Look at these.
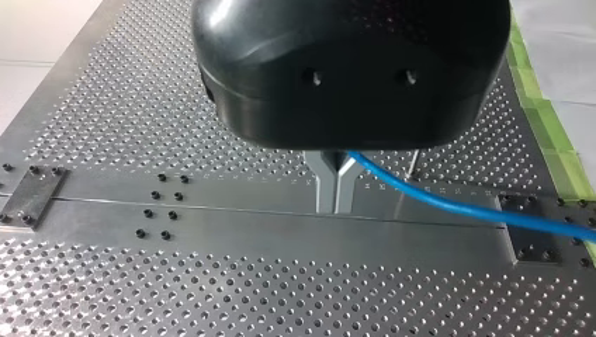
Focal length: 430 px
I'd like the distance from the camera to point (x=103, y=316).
45.2 centimeters.
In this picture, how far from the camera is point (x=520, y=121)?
Its depth is about 66.5 centimeters.
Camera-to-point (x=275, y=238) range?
That's 51.8 centimeters.
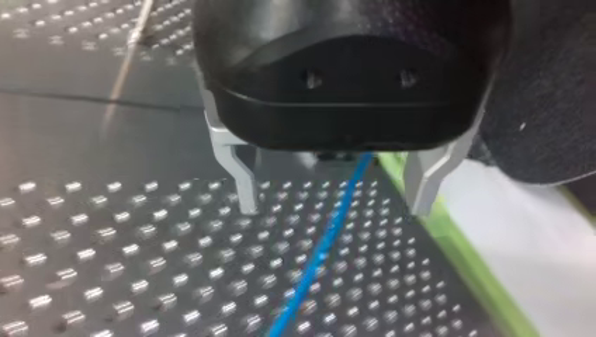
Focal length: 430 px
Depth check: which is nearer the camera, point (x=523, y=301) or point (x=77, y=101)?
Closer: point (x=77, y=101)
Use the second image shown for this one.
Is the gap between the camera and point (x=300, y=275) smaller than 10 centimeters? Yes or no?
No.
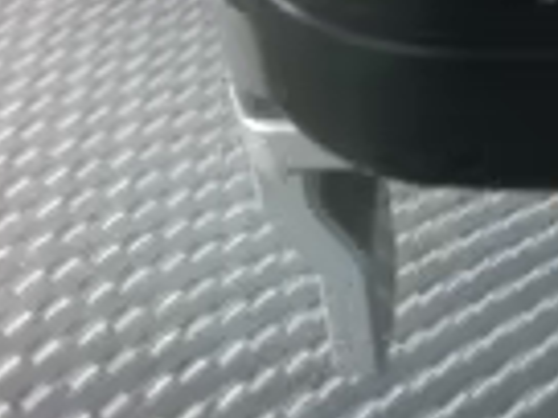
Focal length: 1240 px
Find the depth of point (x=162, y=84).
Close to 51.9 centimeters.
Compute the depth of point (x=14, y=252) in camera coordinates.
The depth is 40.3 centimeters.
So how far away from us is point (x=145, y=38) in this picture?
It's about 54.9 centimeters away.
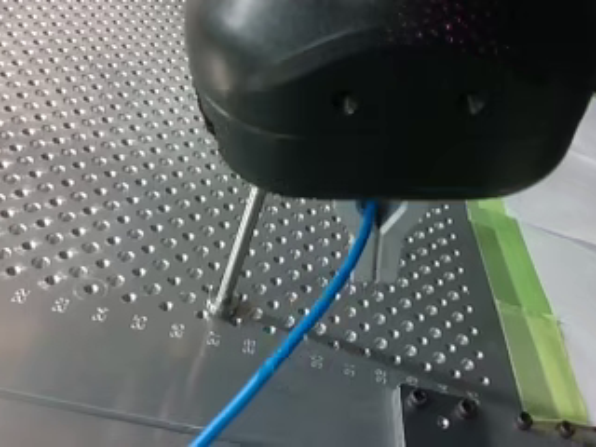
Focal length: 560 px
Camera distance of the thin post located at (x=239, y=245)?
About 29.7 centimeters.
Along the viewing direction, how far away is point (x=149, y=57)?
Somewhere near 52.2 centimeters.
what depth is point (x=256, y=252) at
Depth: 37.4 centimeters.
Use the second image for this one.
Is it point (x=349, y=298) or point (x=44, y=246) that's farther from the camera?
Point (x=349, y=298) sits farther back.
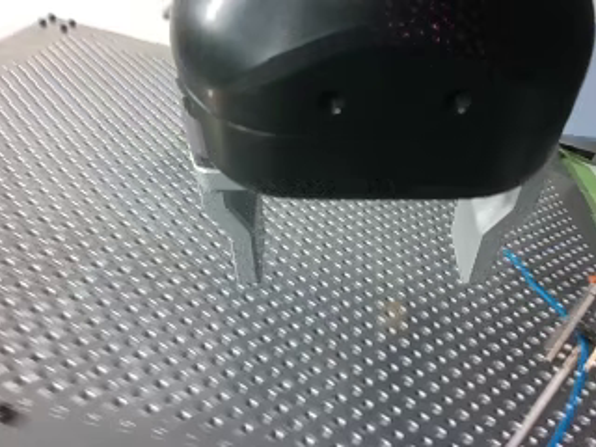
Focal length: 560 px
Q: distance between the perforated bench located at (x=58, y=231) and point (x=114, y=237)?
About 4.4 centimeters apart.
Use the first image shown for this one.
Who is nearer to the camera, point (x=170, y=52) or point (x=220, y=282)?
That would be point (x=220, y=282).
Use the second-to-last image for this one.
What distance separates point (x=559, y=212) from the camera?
55.0 centimeters from the camera.
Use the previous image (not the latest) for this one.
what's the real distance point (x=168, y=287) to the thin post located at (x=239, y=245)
6.1 centimeters
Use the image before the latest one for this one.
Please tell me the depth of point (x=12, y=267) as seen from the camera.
Point (x=12, y=267) sits about 31.0 centimeters away.
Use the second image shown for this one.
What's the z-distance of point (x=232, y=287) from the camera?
Roughly 22.6 centimeters from the viewpoint.
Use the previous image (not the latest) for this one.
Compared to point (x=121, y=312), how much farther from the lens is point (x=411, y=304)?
Something like 7.2 centimeters.
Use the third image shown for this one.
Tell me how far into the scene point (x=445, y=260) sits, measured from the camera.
The depth is 45.0 centimeters.
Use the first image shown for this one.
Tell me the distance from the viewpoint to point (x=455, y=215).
Somewhere near 54.6 centimeters.
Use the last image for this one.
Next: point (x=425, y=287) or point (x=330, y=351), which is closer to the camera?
Point (x=330, y=351) sits closer.
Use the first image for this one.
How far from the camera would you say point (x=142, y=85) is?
Roughly 70.6 centimeters from the viewpoint.
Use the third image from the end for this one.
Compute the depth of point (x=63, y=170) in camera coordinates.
The camera is 44.9 centimeters from point (x=63, y=170).
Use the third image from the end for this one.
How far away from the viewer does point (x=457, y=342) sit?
Roughly 40.9 centimeters.
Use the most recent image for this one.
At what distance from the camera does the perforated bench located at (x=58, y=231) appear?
Approximately 47.8 centimeters.
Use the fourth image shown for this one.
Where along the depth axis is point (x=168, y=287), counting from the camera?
Approximately 33.0 centimeters.
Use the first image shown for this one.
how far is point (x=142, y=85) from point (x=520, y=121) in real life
Estimated: 60.6 centimeters.
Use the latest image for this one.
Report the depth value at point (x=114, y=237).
48.7 centimeters, roughly.
